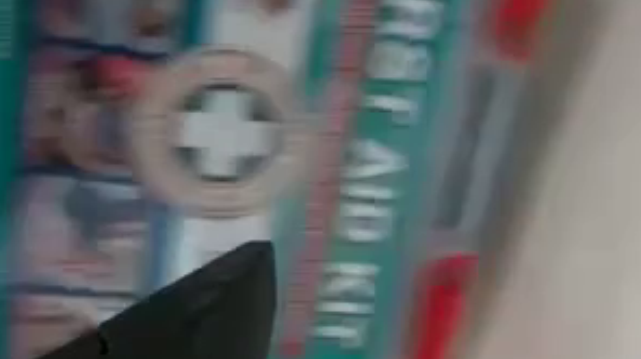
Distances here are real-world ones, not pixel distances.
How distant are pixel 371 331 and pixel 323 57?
0.068 meters

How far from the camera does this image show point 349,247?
16.1cm

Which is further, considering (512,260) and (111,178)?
(512,260)

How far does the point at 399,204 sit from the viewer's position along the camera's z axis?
0.525 ft

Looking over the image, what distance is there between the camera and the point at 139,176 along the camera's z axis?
0.149 metres

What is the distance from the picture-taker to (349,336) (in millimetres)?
169

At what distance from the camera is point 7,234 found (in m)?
0.145

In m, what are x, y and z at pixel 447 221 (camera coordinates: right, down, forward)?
(0.031, 0.010, 0.169)

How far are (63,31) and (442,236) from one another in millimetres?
94

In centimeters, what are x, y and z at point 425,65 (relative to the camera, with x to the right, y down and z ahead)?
(2.3, -2.5, 15.0)

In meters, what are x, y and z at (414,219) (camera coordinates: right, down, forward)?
(0.022, 0.009, 0.162)

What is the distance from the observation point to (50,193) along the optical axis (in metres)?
0.148

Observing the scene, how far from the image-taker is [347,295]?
6.50 inches

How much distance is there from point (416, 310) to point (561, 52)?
0.081 m

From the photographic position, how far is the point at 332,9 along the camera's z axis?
143 mm

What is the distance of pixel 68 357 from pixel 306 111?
0.086 m

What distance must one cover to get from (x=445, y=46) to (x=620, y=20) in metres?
0.052

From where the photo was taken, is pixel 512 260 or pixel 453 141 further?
pixel 512 260

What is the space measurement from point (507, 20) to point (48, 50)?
0.096 meters

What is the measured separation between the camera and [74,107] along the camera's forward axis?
0.471 ft
